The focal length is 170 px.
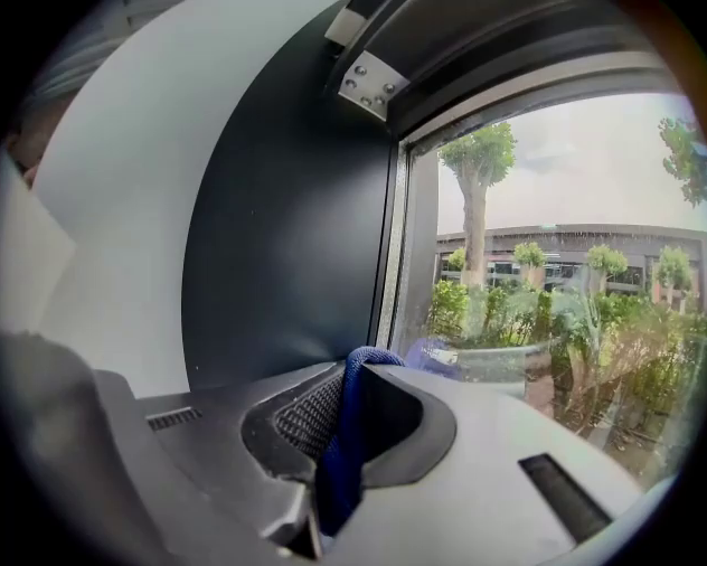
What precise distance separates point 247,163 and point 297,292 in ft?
0.246

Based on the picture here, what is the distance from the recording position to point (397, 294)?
128mm

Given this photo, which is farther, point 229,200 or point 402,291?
point 402,291

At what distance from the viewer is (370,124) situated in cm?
10.0

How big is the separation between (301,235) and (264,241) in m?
0.020

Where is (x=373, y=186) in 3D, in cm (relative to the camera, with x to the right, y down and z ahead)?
(1.3, -6.7, 10.8)

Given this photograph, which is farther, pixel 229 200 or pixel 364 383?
pixel 364 383

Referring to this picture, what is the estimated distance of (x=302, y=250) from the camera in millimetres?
90

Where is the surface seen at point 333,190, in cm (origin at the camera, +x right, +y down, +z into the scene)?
(-1.2, -5.6, 9.5)

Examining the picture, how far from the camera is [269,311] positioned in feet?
0.277

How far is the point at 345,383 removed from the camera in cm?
9.7

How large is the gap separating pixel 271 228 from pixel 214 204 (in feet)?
0.104

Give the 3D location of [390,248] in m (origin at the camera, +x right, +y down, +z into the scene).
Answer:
(0.028, -0.025, 0.121)

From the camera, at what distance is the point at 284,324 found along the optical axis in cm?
8.9

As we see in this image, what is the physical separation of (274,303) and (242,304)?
0.66 inches

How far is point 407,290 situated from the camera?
12.9cm

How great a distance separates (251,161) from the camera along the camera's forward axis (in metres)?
0.070

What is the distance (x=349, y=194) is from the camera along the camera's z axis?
0.327 feet

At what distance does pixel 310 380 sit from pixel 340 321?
0.041 metres

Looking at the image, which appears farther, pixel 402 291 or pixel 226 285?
pixel 402 291

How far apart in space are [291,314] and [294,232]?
0.046 metres
